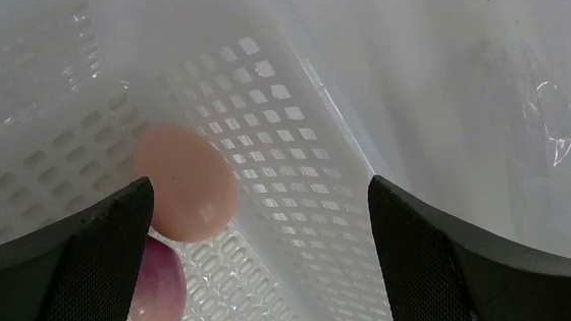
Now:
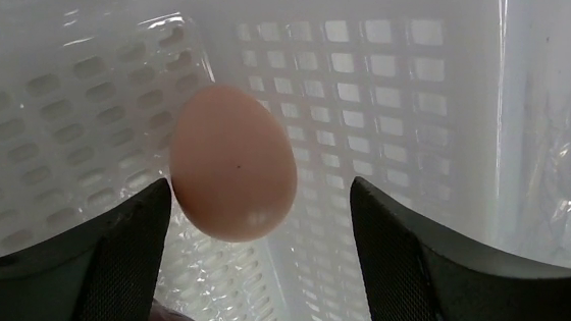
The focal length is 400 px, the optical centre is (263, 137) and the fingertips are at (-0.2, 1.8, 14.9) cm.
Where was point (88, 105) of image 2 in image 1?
[70, 166]
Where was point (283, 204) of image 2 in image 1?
[227, 202]
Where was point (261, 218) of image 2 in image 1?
[212, 216]
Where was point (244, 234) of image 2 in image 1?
[205, 232]
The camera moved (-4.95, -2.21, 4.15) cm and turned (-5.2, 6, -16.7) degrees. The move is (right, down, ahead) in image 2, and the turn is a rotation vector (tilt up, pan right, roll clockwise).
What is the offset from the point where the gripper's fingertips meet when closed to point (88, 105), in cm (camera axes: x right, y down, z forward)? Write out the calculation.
Match in image 1: (70, 166)
Lens distortion: small
With the camera's turn undone = (70, 166) rotated by (5.2, -6, 16.7) degrees = (20, 64)
Shift in x = 20 - 88 = -68 px
Pixels from centre = 20 - 263 = -243 px
Depth = (focal length × move right - pixels from centre × move ahead) / shift = (400 × (-4.95) - (-243) × 4.15) / (-68) = (-1980 - (-1008.45)) / (-68) = -971.55 / (-68) = 14.3 cm
Right of the camera = (x - centre x) × depth / focal length = (88 - 263) × 14.3 / 400 = -6.3 cm
Down from the camera = (y - centre y) × depth / focal length = (105 - 137) × 14.3 / 400 = -1.1 cm
Offset = (right, down, depth) - fingertips = (-6.3, -1.1, 14.3) - (-0.2, 1.8, 14.9) = (-6.1, -2.9, -0.6) cm
Between the fingers? no
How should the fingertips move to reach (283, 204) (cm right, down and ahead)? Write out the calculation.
Match in image 1: (227, 202)
Lens distortion: small
With the camera's turn undone = (227, 202) rotated by (5.2, -6, 16.7) degrees = (173, 147)
Shift in x = 173 - 283 = -110 px
Pixels from centre = 173 - 263 = -90 px
Depth = (focal length × move right - pixels from centre × move ahead) / shift = (400 × (-4.95) - (-90) × 4.15) / (-110) = (-1980 - (-373.5)) / (-110) = -1606.5 / (-110) = 14.6 cm
Right of the camera = (x - centre x) × depth / focal length = (283 - 263) × 14.6 / 400 = 0.7 cm
Down from the camera = (y - centre y) × depth / focal length = (204 - 137) × 14.6 / 400 = 2.4 cm
Offset = (right, down, depth) - fingertips = (0.7, 2.4, 14.6) - (-0.2, 1.8, 14.9) = (0.9, 0.6, -0.3) cm
Between the fingers? yes
